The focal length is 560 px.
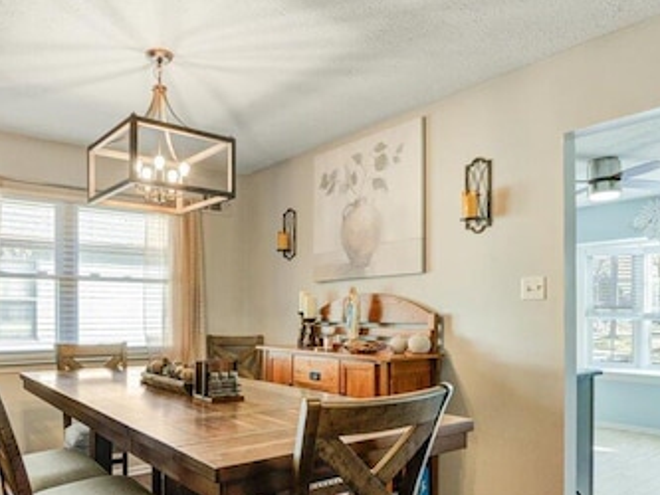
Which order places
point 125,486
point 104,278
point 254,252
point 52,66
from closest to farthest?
point 125,486 < point 52,66 < point 104,278 < point 254,252

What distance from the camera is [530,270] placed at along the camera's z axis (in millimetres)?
2995

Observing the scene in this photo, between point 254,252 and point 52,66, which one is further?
point 254,252

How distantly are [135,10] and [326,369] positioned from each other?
82.6 inches

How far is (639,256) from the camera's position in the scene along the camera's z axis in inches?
261

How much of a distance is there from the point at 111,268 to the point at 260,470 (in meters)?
3.15

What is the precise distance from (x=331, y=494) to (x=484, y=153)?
2.06 m

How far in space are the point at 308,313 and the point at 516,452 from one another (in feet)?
5.17

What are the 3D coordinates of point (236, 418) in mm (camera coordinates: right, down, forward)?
(-326, 596, 1858)

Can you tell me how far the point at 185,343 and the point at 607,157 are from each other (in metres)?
3.61

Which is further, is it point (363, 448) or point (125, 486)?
point (125, 486)

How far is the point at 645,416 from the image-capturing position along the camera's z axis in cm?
630

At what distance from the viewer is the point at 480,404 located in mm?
3118

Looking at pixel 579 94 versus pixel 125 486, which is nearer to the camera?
pixel 125 486

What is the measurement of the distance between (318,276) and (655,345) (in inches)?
167

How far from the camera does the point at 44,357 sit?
3660 millimetres

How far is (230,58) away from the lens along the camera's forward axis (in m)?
2.82

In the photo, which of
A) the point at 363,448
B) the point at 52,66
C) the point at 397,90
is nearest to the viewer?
the point at 363,448

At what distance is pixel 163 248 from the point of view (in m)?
4.34

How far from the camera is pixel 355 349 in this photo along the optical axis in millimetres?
3322

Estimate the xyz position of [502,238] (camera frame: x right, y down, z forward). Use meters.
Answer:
(0.86, -0.03, 3.13)

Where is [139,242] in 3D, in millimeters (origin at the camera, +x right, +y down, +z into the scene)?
(-1504, -36, 4239)

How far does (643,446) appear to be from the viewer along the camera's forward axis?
5.59 m
